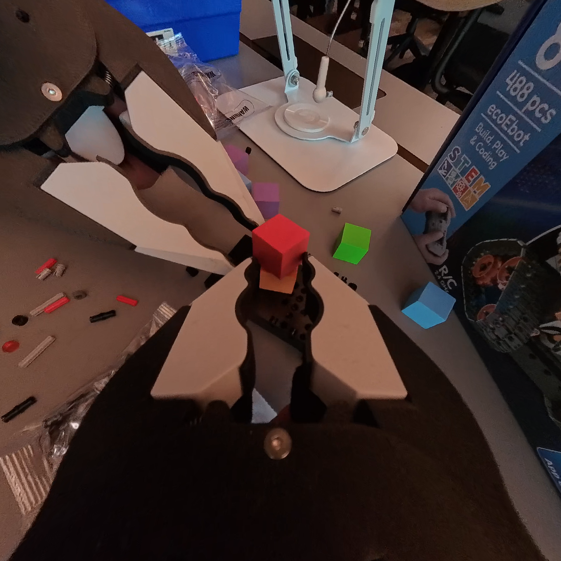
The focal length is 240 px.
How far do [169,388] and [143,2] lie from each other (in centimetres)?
44.6

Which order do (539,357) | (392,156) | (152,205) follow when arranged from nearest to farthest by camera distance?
(539,357), (152,205), (392,156)

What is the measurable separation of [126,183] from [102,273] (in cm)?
12.5

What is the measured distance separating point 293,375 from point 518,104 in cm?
22.3

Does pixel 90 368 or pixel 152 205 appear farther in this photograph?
pixel 152 205

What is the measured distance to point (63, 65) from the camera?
9.1cm

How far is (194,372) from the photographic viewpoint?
0.221 ft

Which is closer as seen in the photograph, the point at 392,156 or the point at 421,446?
the point at 421,446

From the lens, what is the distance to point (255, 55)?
40.5 cm

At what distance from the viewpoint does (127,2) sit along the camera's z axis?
276 millimetres

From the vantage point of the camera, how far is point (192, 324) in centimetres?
8.4

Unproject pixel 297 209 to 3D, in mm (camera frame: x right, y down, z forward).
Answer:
(18, -77, 255)

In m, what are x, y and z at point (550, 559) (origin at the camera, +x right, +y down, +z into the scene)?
(0.165, 0.171, 0.144)

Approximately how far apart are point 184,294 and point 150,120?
0.125m

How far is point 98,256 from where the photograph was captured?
20.6cm

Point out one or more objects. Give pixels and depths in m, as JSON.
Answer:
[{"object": "red cube", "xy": [280, 244], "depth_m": 0.132}, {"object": "tall blue cardboard box", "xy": [498, 170], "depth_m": 0.156}, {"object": "green cube", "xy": [352, 242], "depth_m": 0.210}, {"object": "orange cube", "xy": [278, 283], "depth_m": 0.158}]

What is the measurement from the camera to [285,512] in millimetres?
41

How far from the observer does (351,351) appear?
0.075m
